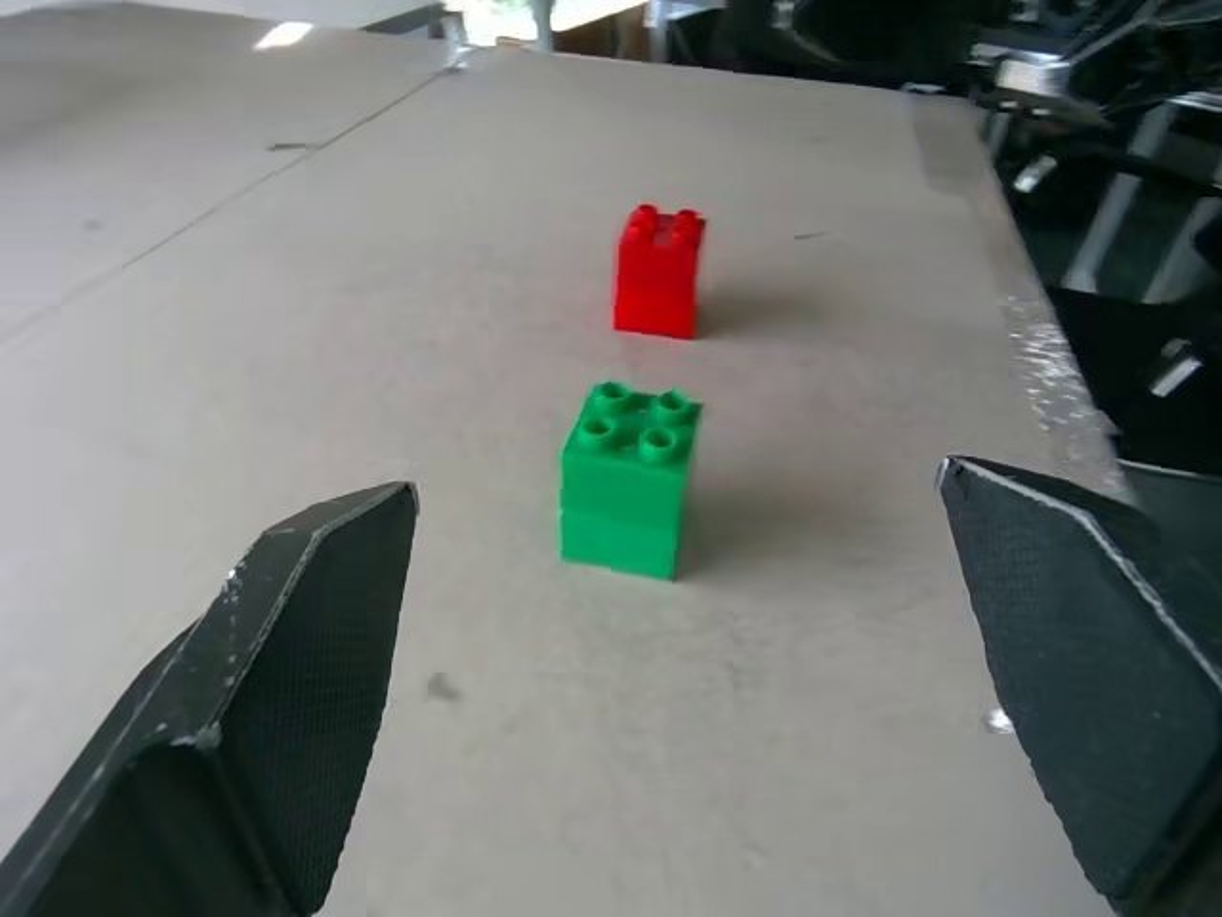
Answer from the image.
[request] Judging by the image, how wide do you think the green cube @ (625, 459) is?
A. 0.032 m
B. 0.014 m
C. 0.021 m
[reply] A. 0.032 m
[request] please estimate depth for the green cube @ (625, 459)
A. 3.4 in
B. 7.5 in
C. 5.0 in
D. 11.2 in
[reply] B. 7.5 in
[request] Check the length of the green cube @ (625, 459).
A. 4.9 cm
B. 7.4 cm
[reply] A. 4.9 cm
